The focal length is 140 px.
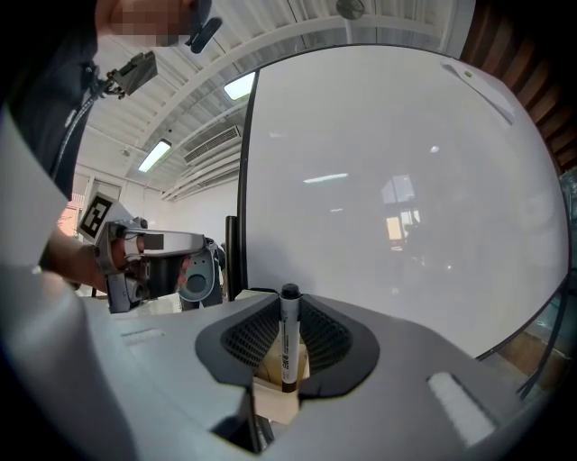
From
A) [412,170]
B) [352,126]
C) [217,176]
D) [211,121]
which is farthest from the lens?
[217,176]

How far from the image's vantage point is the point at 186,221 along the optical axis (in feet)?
10.981

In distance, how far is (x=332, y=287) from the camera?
182 mm

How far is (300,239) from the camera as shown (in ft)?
0.664

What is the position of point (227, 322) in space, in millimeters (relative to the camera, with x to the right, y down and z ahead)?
(-34, 51, 61)

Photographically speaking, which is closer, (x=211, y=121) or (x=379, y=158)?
(x=379, y=158)

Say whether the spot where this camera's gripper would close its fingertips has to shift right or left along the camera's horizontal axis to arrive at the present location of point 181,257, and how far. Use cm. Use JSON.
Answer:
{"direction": "left", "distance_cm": 13.7}

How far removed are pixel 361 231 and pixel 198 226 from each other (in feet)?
12.663

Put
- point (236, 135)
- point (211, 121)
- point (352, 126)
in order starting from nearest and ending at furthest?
point (352, 126)
point (211, 121)
point (236, 135)

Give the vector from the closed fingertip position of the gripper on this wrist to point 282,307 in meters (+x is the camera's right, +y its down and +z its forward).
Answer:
(0.001, 0.009, -0.007)

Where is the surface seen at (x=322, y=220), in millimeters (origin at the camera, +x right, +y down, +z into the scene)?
(46, -13, 196)

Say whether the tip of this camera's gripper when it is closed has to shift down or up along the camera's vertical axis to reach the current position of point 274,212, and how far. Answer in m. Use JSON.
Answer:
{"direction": "up", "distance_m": 0.081}

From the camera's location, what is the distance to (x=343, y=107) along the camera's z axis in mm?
202

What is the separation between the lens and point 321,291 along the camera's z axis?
186 mm

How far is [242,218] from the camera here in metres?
0.237

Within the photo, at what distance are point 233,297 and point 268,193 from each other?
195 millimetres

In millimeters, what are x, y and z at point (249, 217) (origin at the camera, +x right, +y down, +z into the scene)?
(-73, -21, 234)

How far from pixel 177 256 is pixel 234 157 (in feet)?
8.516

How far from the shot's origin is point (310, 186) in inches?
8.12

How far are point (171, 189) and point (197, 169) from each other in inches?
55.16

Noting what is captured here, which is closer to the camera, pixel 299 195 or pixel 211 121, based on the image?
pixel 299 195

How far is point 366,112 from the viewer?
0.614ft

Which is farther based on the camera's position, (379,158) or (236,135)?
(236,135)

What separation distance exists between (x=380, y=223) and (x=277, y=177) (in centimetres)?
17.7

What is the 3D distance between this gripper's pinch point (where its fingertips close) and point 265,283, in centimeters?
11.8

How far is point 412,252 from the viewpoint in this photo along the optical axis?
0.496ft

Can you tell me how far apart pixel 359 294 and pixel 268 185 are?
0.224m
